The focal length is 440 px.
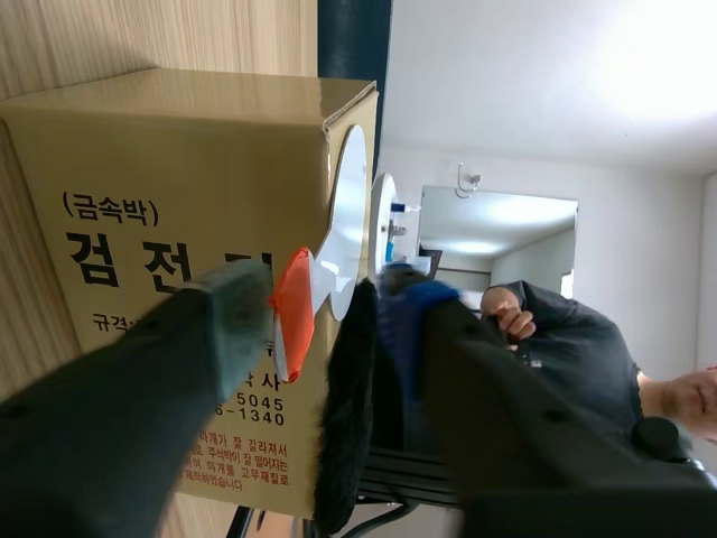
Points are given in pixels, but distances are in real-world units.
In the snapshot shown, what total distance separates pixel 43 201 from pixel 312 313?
10.5cm

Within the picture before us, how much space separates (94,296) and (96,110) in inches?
2.71

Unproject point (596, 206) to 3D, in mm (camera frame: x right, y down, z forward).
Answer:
(1380, -356, 2596)

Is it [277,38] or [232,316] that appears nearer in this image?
[232,316]

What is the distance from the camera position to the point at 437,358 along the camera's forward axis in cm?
8.8

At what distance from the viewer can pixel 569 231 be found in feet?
8.744

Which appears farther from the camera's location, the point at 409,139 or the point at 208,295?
the point at 409,139

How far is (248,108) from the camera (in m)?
0.135

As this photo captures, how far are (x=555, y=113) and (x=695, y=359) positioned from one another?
162.5 cm

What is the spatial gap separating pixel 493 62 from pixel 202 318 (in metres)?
1.977

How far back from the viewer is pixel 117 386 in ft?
0.212

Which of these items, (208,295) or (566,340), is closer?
(208,295)

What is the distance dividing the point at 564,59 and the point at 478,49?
33.4cm

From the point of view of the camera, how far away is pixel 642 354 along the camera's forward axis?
2.496 meters

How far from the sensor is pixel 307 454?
0.177 m

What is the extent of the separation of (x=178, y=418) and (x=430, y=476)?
815mm

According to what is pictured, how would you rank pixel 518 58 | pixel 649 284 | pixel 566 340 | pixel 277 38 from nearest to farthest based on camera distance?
pixel 277 38 < pixel 566 340 < pixel 518 58 < pixel 649 284

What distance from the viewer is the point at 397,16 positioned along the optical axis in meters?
1.592

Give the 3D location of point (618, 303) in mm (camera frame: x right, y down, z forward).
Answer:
(1481, 214, 2538)

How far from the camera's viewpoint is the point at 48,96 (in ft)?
0.457

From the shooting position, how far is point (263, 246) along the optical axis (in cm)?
13.7

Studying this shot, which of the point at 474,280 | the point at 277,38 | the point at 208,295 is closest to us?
the point at 208,295

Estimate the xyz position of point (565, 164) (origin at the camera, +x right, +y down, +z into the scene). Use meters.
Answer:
(1.207, -0.618, 2.632)
